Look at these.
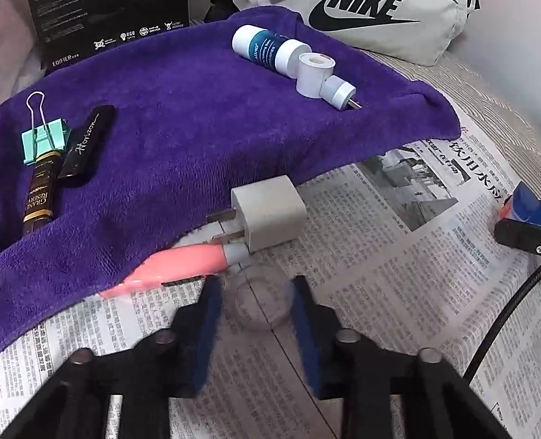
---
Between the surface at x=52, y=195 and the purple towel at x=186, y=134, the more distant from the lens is the purple towel at x=186, y=134.
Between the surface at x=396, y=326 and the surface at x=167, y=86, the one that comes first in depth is the surface at x=396, y=326.
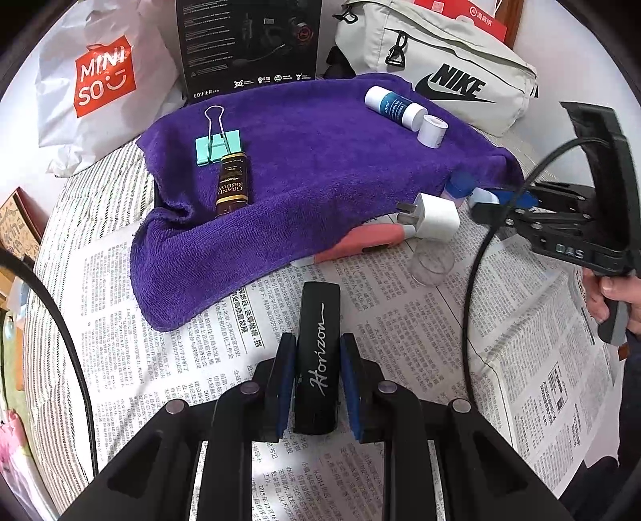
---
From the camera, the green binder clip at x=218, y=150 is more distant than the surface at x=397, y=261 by 3 cm.
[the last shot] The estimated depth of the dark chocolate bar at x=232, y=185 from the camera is 16 cm.
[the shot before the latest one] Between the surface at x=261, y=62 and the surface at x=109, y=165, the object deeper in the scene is the surface at x=261, y=62.
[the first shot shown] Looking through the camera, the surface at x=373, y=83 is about 21 cm away.
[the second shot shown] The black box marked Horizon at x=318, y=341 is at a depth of 11 cm.
